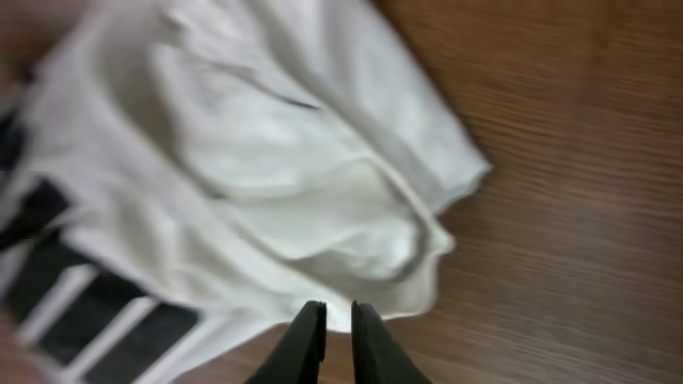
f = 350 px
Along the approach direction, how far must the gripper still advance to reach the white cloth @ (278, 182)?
Roughly 9.4 cm ahead of the tips.

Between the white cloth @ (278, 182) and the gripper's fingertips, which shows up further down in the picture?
In the picture, the gripper's fingertips appear further down.

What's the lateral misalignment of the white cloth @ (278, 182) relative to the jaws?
Looks like 3.2 cm to the left.

